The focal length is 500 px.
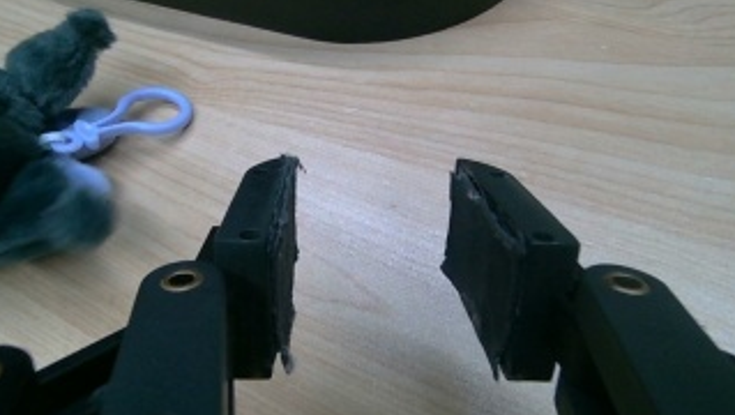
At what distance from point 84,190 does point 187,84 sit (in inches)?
2.96

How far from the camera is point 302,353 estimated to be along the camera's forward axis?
135 millimetres

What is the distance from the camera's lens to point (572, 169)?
15.9cm

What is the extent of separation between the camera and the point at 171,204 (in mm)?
167

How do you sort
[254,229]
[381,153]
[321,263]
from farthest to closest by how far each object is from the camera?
1. [381,153]
2. [321,263]
3. [254,229]

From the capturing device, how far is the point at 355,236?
153mm

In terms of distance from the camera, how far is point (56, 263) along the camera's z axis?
0.517 feet

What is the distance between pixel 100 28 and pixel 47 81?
0.026 m

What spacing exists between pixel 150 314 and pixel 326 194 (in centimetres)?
10.3

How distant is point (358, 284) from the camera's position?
145 mm

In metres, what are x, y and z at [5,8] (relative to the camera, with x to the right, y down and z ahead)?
(-0.192, -0.106, 0.246)

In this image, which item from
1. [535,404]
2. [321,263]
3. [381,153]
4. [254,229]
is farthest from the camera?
[381,153]

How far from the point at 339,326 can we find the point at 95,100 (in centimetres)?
14.4

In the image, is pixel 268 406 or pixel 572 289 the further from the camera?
pixel 268 406

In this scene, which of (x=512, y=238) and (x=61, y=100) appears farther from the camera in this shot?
(x=61, y=100)

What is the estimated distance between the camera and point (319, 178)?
166 mm

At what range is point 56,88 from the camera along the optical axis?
165 mm

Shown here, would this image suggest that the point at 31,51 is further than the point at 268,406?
Yes

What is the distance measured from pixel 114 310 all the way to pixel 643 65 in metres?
0.194

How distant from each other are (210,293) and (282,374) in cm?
7.4

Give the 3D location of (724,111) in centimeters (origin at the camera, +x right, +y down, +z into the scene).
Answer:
(11.4, -3.1, 16.6)

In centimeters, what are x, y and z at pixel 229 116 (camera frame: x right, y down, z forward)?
(-5.3, -3.5, 18.7)

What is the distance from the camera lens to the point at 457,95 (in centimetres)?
18.1
